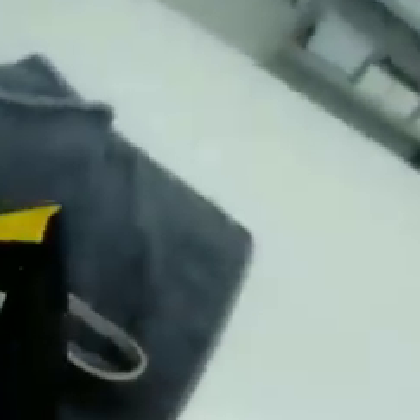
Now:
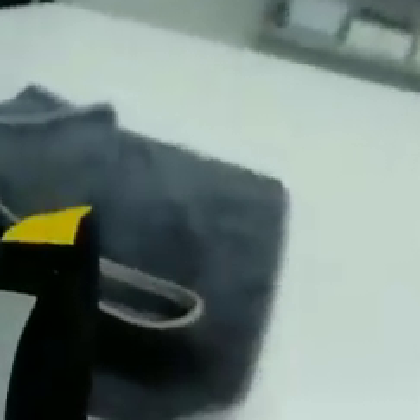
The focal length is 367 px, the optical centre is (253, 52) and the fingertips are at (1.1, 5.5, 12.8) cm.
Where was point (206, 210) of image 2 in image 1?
[171, 246]
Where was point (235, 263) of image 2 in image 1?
[183, 310]
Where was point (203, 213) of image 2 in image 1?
[167, 249]
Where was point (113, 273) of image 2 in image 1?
[70, 302]
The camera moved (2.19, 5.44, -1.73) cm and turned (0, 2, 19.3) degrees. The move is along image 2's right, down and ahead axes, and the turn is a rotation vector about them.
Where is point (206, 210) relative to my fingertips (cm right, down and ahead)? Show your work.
In image 1: (171, 246)
Lens distortion: too large to triangulate
Depth by eye ≈ 32.6 cm
Right of the camera ≈ -4.5 cm
Down from the camera ≈ 15.1 cm
From the fingertips = (right, down, depth) - fingertips = (-4.5, 15.1, 32.6) - (1.1, 5.5, 12.8) = (-5.6, 9.6, 19.8) cm
Would closing now pinch that exact spot? no
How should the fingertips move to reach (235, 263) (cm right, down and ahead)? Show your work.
In image 1: (183, 310)
Lens distortion: too large to triangulate
Depth by eye ≈ 26.5 cm
Right of the camera ≈ -1.5 cm
Down from the camera ≈ 17.3 cm
From the fingertips = (right, down, depth) - fingertips = (-1.5, 17.3, 26.5) - (1.1, 5.5, 12.8) = (-2.6, 11.8, 13.7) cm
Would closing now pinch that exact spot? no
